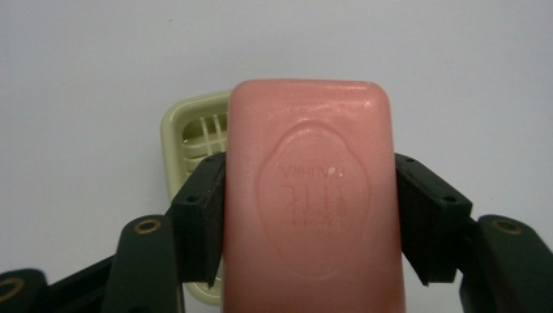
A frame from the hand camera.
- pixel (314,127) depth value: 82 mm
- pixel (472,120) distance to camera: 220 mm
- farther target (pixel (82,194), pixel (118,265)): pixel (82,194)
